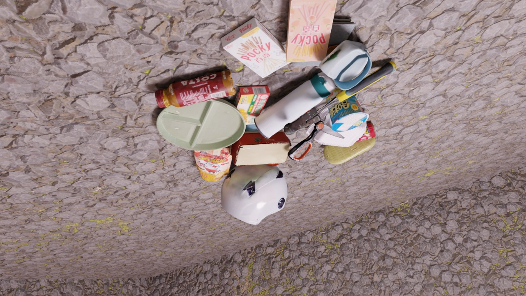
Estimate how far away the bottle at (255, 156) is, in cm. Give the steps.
Edge pixels: (234, 163), (279, 163)
Physical span across the view ≈ 15.0 cm
Span in pixels = 279 - 234 = 45 px
Focal length ≈ 380 px
Depth = focal length · physical span / span in pixels = 380 · 15.0 / 45 = 126.7 cm
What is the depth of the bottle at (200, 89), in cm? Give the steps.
Edge pixels: (155, 100), (233, 82)
Physical span across the view ≈ 18.0 cm
Span in pixels = √((233 - 155)² + (100 - 82)²) = 80 px
Depth = focal length · physical span / span in pixels = 380 · 18.0 / 80 = 85.5 cm
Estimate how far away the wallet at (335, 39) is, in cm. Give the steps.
Edge pixels: (350, 19), (305, 66)
Physical span across the view ≈ 14.2 cm
Span in pixels = √((350 - 305)² + (66 - 19)²) = 65 px
Depth = focal length · physical span / span in pixels = 380 · 14.2 / 65 = 83.0 cm
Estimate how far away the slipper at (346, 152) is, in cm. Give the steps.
Edge pixels: (323, 153), (374, 144)
Physical span across the view ≈ 19.0 cm
Span in pixels = √((374 - 323)² + (153 - 144)²) = 52 px
Depth = focal length · physical span / span in pixels = 380 · 19.0 / 52 = 138.8 cm
